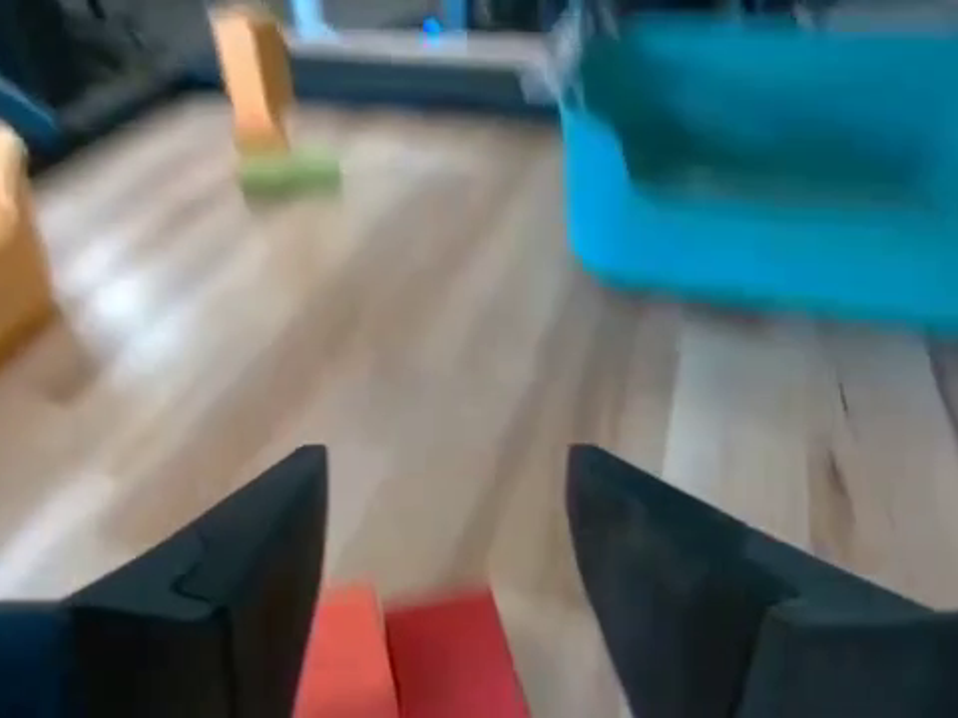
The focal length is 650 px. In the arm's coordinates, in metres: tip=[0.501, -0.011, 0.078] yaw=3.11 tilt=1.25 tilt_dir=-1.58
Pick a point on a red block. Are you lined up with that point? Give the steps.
Red block: at (446, 639)
Where the gripper would land if it went straight down: (458, 680)
Gap right in the picture: about -0.002 m
Gap up in the picture: about 0.011 m
Picture right, in the arm's axes = (cos(yaw), sin(yaw)) = (cos(3.11), sin(3.11)) = (-1.000, 0.032)
Picture up, in the arm's axes = (-sin(yaw), cos(yaw)) = (-0.032, -1.000)
Move = gap right * picture right + gap up * picture up = -0.002 * (-1.000, 0.032) + 0.011 * (-0.032, -1.000) = (0.002, -0.011) m
Goal = tip + move = (0.501, -0.011) + (0.002, -0.011) = (0.503, -0.022) m
Distance to move = sqrt(0.002^2 + (-0.011)^2) = 0.011 m
Lined up (within 0.02 m)? 0.011 < 0.02, so yes
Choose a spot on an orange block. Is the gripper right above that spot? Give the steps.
Orange block: at (348, 687)
Where the gripper would land if it went straight down: (458, 680)
Gap right in the picture: about -0.025 m
Gap up in the picture: about -0.007 m
Picture right, in the arm's axes = (cos(yaw), sin(yaw)) = (cos(3.11), sin(3.11)) = (-1.000, 0.032)
Picture up, in the arm's axes = (-sin(yaw), cos(yaw)) = (-0.032, -1.000)
Move = gap right * picture right + gap up * picture up = -0.025 * (-1.000, 0.032) + (-0.007) * (-0.032, -1.000) = (0.025, 0.006) m
Goal = tip + move = (0.501, -0.011) + (0.025, 0.006) = (0.526, -0.005) m
Distance to move = sqrt(0.025^2 + 0.006^2) = 0.026 m
Lined up (within 0.02 m)? 0.026 >= 0.02, so no
